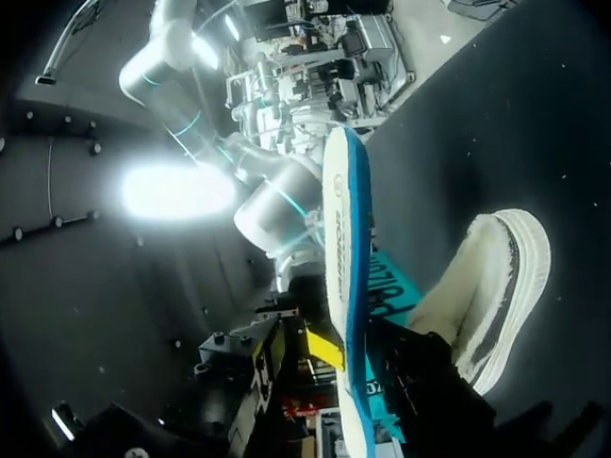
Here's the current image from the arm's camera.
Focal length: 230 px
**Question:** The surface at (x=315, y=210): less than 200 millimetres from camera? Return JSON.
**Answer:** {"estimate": false}

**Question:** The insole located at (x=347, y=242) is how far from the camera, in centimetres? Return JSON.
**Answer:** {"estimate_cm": 9.3}

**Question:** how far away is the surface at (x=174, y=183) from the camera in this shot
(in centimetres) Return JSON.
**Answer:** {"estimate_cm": 209.6}

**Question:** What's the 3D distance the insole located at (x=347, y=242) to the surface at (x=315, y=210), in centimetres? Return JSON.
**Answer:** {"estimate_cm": 29.2}

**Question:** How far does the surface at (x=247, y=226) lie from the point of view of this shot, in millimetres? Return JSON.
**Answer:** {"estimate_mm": 363}

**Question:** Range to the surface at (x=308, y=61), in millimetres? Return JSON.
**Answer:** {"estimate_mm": 1596}

